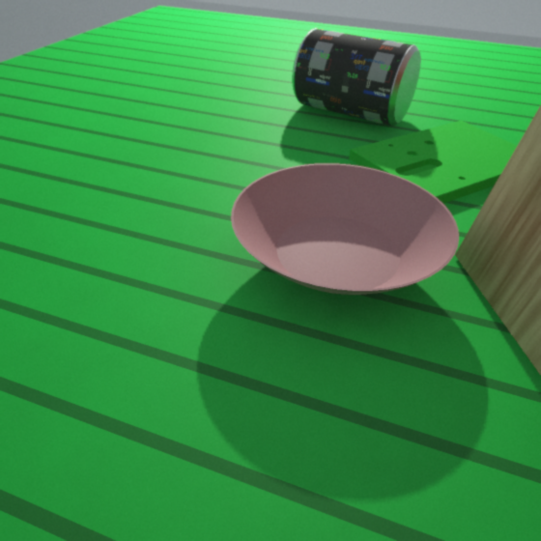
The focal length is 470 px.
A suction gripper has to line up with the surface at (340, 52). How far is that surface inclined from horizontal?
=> 43°.
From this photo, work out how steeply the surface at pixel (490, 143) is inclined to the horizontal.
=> 0°.
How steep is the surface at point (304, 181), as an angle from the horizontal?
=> 47°.
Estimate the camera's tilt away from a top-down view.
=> 50°.
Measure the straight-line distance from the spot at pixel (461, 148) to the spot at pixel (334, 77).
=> 14 cm.
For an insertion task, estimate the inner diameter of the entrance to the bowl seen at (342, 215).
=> 13 cm.
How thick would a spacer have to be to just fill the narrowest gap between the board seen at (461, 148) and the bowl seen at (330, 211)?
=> 4 cm.
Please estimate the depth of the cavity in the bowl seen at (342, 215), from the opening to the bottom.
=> 3 cm.
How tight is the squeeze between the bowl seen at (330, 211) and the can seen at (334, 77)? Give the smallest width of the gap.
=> 14 cm.
